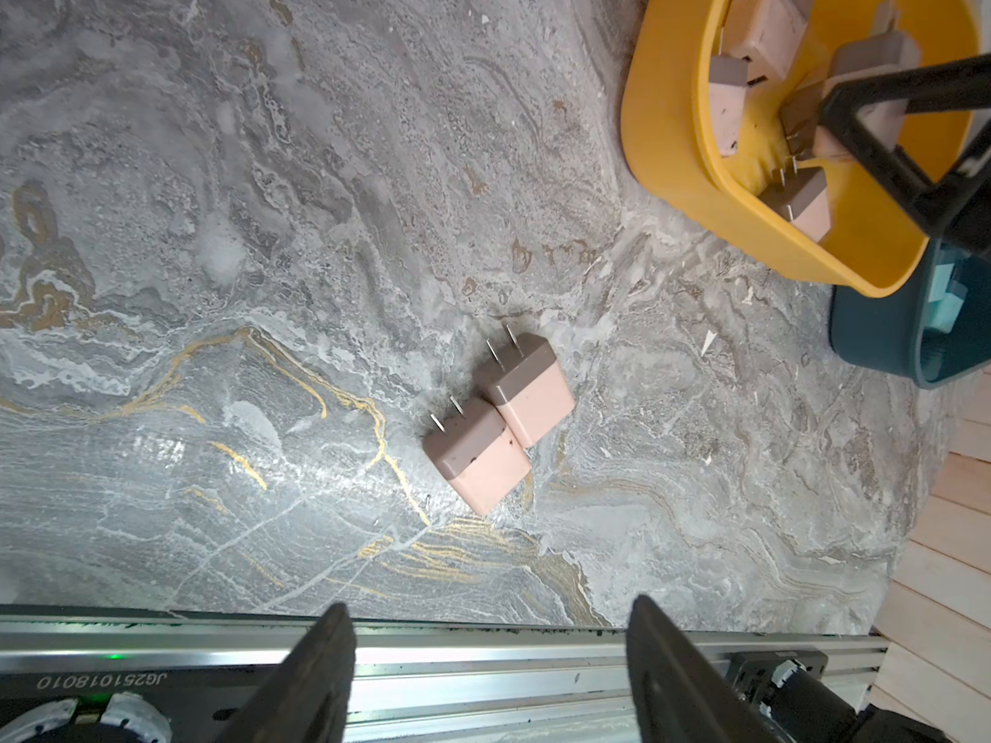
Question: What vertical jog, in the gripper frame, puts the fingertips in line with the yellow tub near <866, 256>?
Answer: Up: 3.1 cm.

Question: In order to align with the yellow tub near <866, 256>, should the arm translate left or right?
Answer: Right.

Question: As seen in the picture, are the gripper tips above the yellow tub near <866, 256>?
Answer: No.

